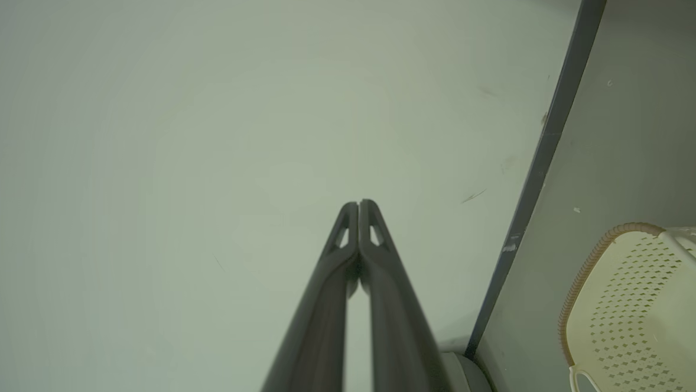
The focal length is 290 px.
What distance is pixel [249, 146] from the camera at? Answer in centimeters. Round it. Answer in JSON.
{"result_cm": 45}
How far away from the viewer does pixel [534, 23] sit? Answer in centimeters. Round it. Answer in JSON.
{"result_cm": 46}
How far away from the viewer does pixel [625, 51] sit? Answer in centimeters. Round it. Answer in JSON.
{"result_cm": 41}
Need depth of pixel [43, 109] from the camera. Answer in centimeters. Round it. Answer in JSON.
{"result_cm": 39}
